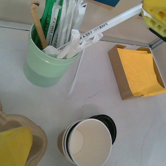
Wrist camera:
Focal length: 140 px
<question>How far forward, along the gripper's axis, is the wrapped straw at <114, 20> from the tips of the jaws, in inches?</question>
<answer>6.0in</answer>
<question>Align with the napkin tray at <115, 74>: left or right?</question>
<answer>Right</answer>
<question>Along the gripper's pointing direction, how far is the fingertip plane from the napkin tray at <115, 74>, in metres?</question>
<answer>0.415m</answer>
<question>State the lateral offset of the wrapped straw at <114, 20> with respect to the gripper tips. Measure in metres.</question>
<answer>Right 0.023m</answer>
